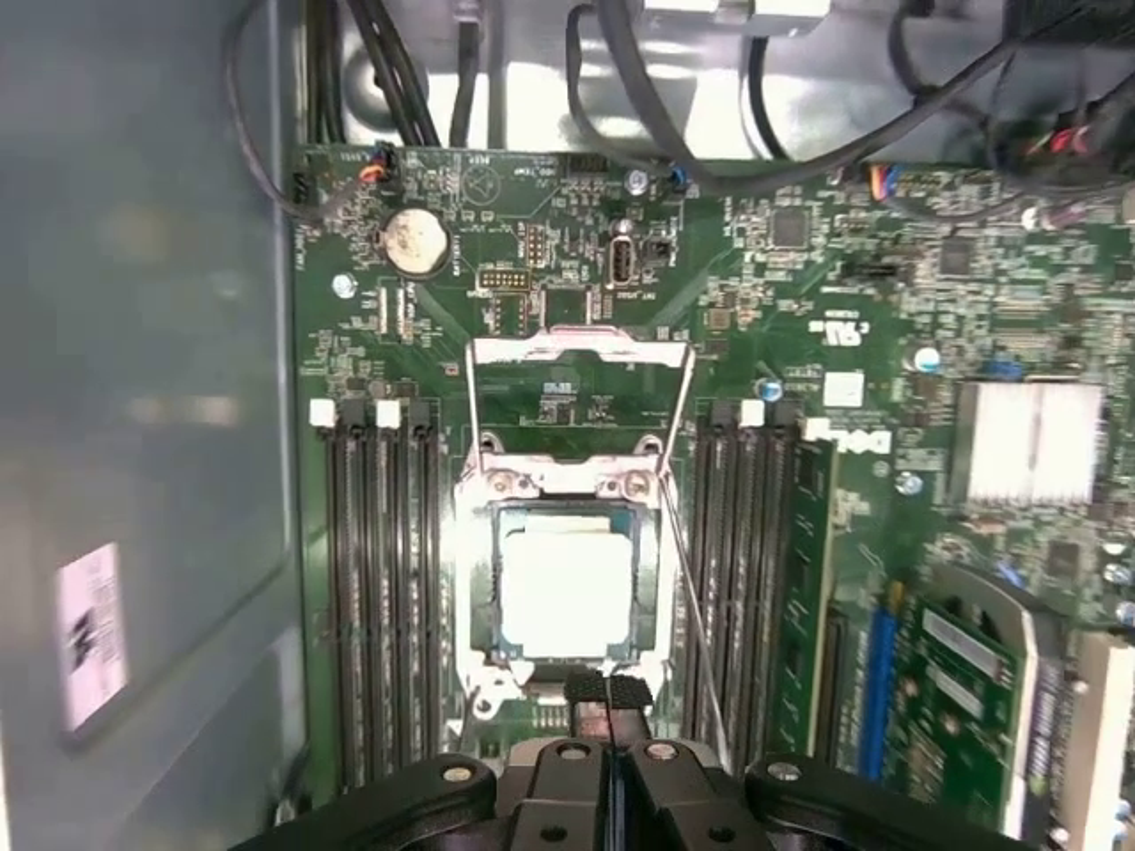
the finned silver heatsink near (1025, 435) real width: 5 cm
